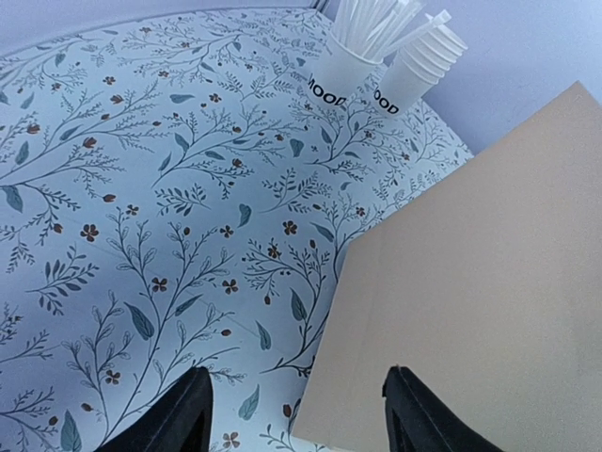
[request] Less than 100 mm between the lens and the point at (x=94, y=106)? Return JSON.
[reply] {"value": false}
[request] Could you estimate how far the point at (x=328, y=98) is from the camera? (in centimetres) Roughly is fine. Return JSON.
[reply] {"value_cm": 45}
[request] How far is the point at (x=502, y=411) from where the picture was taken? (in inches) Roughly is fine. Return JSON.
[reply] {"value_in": 4}
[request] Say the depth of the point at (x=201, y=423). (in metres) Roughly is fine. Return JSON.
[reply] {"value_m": 0.09}
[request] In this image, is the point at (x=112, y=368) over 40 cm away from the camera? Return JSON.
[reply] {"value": false}
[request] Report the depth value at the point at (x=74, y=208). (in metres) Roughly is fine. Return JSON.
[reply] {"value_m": 0.24}
